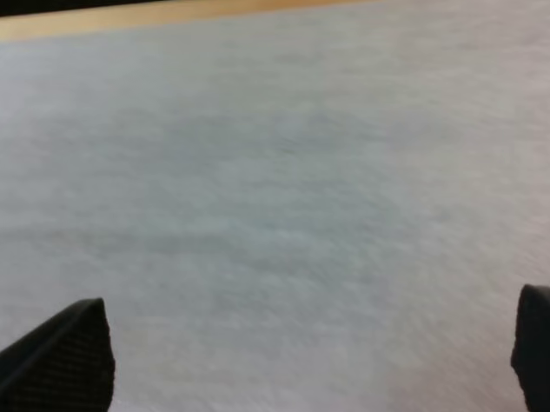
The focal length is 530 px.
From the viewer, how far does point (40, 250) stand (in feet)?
1.664

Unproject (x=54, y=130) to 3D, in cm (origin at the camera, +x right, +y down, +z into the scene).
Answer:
(-24.2, -8.2, 58.8)

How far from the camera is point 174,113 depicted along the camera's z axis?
55.7 centimetres

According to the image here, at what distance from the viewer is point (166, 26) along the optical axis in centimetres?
63.2

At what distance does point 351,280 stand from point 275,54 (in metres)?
0.269

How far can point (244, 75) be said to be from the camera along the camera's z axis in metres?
0.560

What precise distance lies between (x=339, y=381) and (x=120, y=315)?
0.194m

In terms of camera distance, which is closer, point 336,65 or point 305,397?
point 305,397

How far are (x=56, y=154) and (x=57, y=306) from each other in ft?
0.586

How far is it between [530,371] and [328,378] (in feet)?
1.006

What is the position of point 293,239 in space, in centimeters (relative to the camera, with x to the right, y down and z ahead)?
(1.6, 2.8, 44.9)

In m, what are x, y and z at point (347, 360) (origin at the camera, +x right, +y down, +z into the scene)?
(0.053, 0.114, 0.389)

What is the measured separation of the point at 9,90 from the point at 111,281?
1.039ft

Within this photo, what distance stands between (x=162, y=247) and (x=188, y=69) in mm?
216

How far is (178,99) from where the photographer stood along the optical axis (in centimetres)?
56.5

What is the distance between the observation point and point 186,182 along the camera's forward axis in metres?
0.507

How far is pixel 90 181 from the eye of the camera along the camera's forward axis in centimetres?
53.8

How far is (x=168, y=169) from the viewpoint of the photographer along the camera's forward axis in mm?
521

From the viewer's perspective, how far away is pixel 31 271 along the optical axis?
0.497 meters

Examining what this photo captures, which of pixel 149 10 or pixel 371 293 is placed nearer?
pixel 371 293
